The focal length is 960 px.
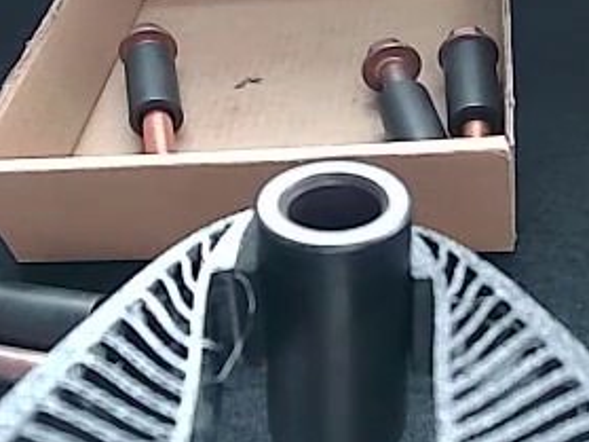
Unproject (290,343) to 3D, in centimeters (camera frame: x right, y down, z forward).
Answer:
(0.0, 1.5, 12.3)

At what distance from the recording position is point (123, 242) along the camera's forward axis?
0.966ft

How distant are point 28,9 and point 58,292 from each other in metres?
0.194

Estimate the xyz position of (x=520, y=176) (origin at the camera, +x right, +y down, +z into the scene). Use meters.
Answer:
(0.073, -0.014, 0.306)

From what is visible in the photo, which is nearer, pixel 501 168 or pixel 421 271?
pixel 421 271

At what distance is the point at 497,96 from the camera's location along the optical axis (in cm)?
29.5

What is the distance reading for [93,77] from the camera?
0.353 m

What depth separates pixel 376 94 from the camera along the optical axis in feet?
1.111

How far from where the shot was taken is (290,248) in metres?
0.114

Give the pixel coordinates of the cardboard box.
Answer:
(245, 197)

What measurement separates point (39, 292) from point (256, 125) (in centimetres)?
10.1

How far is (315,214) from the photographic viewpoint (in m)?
0.129

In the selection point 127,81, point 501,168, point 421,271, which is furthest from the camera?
point 127,81

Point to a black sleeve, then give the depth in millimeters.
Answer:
(332,343), 120 millimeters

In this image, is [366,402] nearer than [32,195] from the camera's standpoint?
Yes

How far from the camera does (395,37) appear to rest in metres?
0.361

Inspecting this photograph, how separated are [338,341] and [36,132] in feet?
0.726

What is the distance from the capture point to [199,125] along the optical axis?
1.129 ft

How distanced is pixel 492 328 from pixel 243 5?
0.982 ft
